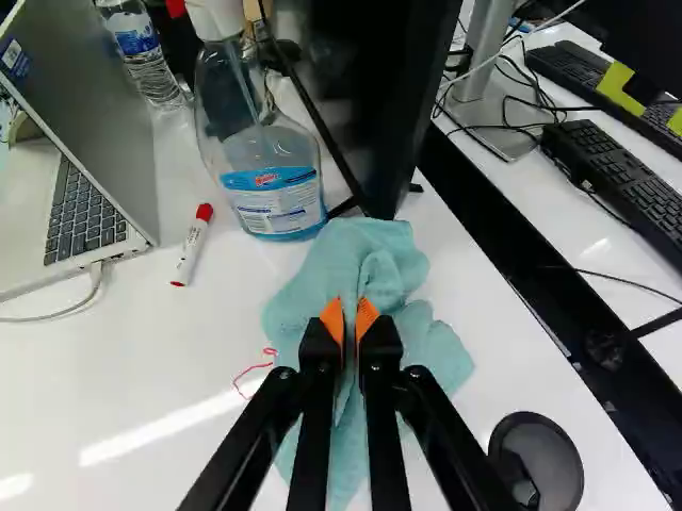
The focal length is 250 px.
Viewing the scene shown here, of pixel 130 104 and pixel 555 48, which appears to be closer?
pixel 130 104

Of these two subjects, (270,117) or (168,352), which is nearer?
(270,117)

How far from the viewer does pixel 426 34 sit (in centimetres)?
12.9

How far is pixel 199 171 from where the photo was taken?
397mm

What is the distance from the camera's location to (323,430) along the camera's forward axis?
0.098m

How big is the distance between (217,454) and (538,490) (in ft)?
0.937

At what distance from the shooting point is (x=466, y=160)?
412 millimetres

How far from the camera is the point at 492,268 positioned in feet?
1.069

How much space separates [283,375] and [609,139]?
0.602 m

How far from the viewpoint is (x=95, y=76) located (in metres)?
0.280

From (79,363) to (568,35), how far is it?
114.9 cm

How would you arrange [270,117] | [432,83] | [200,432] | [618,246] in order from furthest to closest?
[618,246] > [200,432] > [270,117] > [432,83]

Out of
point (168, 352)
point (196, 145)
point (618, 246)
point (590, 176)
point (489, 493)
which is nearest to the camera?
point (489, 493)

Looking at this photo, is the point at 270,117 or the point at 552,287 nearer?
the point at 270,117

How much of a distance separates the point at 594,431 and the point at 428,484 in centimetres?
17.5

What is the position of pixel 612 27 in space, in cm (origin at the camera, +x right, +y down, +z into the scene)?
(32.5, -29.8, 29.4)

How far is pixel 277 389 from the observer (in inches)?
4.55

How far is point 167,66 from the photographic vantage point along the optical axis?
429mm

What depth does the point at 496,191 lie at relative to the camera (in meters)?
0.381

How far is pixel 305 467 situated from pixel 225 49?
0.780 ft

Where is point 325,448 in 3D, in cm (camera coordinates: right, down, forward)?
(-0.9, 6.7, 9.2)

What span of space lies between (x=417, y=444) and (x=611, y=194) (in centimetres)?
42.8

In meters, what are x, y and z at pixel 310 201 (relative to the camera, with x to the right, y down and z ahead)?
(-0.046, -0.072, 0.289)
